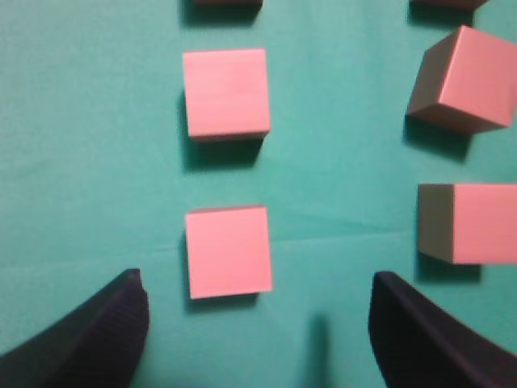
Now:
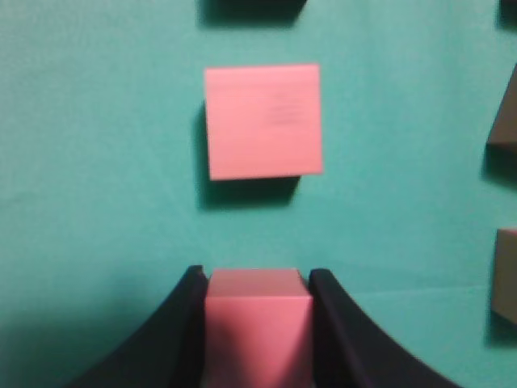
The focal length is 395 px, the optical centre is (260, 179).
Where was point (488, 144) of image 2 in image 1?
[407, 115]
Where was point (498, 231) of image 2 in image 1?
[420, 186]
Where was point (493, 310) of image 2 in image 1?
[420, 252]
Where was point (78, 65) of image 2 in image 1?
[86, 58]
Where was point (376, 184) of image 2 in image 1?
[322, 149]
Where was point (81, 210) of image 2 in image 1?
[88, 171]
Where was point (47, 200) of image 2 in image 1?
[60, 163]
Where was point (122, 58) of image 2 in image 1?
[120, 52]
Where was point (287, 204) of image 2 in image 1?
[251, 165]
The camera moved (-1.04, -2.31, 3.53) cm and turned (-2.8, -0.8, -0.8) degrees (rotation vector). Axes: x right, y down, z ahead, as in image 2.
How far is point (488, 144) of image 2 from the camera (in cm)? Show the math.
Same point in image 1: (407, 115)
Lens distortion: small
With the camera's turn undone = (407, 115) rotated by (2.8, 0.8, 0.8) degrees = (416, 97)
Disparity in x = 416 - 488 = -72 px
Pixels from centre = 416 - 260 = 156 px
Depth = (focal length × move right - pixels from centre × move ahead) / disparity = (395 × (-1.04) - 156 × 3.53) / (-72) = (-410.8 - 550.68) / (-72) = -961.48 / (-72) = 13.4 cm
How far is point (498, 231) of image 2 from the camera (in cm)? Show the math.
Same point in image 1: (420, 186)
Lens distortion: small
With the camera's turn undone = (420, 186) rotated by (2.8, 0.8, 0.8) degrees = (427, 169)
Disparity in x = 427 - 498 = -71 px
Pixels from centre = 427 - 260 = 167 px
Depth = (focal length × move right - pixels from centre × move ahead) / disparity = (395 × (-1.04) - 167 × 3.53) / (-71) = (-410.8 - 589.51) / (-71) = -1000.31 / (-71) = 14.1 cm
